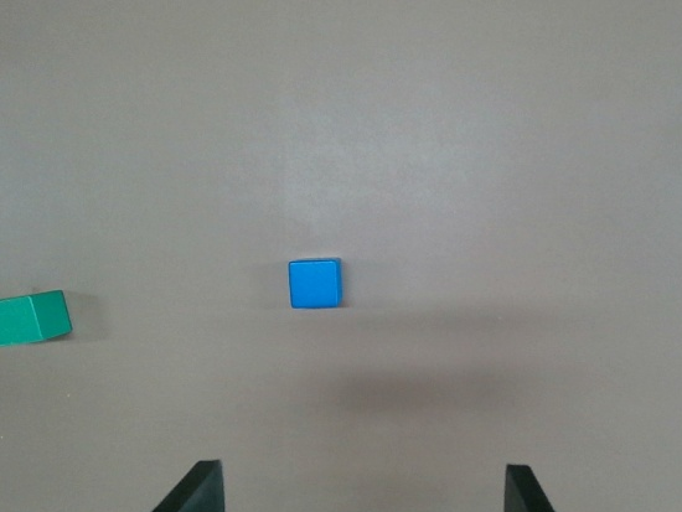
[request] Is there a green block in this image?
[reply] yes
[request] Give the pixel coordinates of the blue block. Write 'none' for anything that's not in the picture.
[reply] 315,282
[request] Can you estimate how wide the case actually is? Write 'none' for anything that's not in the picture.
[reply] none
